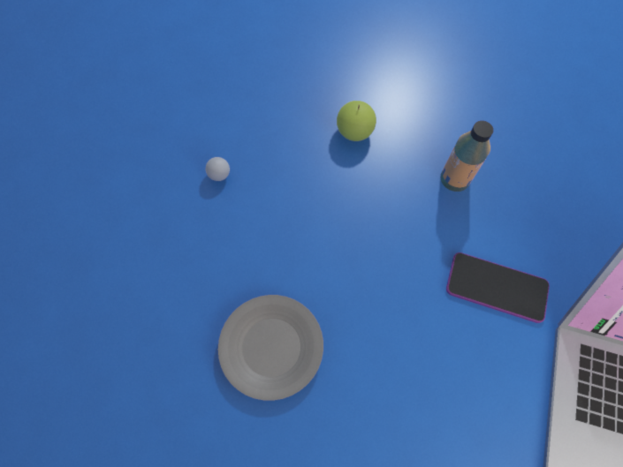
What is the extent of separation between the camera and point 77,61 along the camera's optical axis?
926 millimetres

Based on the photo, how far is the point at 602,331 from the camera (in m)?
0.701

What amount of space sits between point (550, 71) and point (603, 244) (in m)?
0.369

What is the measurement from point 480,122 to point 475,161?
0.197 ft

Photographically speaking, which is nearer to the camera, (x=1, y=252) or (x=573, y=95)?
(x=1, y=252)

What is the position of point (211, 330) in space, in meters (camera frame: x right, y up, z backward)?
(-0.149, -0.145, -0.719)

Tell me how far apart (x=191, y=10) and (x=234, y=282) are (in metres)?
0.596

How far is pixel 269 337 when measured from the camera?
2.336ft

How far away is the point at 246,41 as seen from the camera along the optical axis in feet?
3.139

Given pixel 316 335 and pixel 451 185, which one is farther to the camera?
pixel 451 185

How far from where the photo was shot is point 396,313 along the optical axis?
0.735m

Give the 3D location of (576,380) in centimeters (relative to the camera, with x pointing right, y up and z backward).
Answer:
(38.3, -21.4, -68.6)

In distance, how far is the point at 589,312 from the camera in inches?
26.98

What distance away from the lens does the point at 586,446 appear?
651mm

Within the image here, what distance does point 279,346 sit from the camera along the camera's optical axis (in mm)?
707

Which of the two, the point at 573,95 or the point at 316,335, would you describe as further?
the point at 573,95

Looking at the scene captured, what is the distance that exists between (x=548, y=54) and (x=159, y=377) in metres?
0.935

